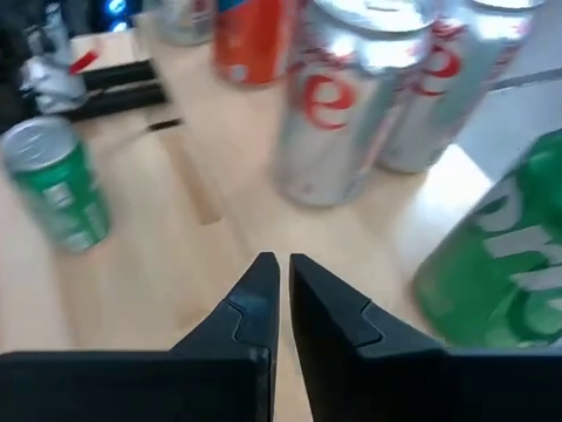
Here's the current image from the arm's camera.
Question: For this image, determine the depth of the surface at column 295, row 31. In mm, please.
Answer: About 182 mm.

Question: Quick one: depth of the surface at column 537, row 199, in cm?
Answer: Its depth is about 14.2 cm.

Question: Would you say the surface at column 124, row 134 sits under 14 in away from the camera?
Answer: No

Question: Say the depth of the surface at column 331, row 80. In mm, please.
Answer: Roughly 176 mm from the viewpoint.

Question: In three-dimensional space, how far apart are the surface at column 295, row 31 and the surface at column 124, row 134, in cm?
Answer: 34.2 cm

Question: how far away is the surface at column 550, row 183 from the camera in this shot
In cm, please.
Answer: 13.8 cm or so.

